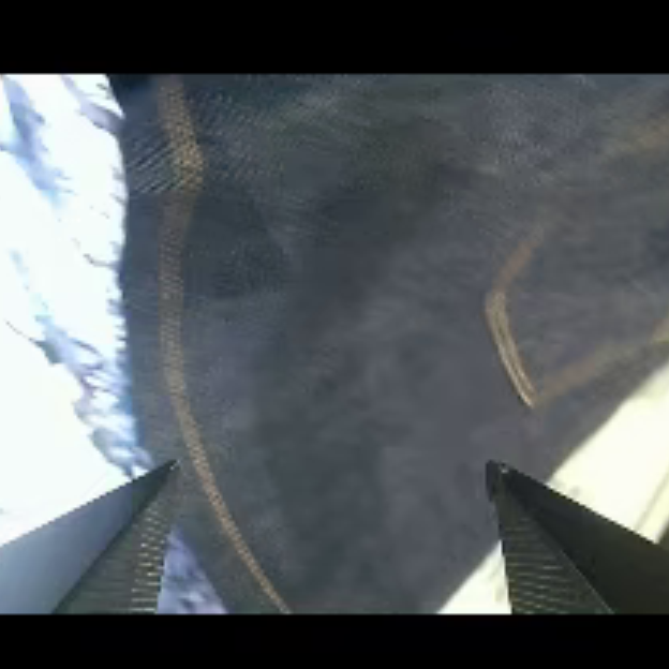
Measured from the camera, the surface at (201, 204) is 0.21 m away.
Measured from the camera, the surface at (217, 303) is 0.22 m away.
The surface at (577, 387) has a depth from the camera of 0.41 m.
From the lens, the surface at (139, 281) is about 0.20 m away.
Looking through the camera, the surface at (310, 374) is about 0.25 m away.
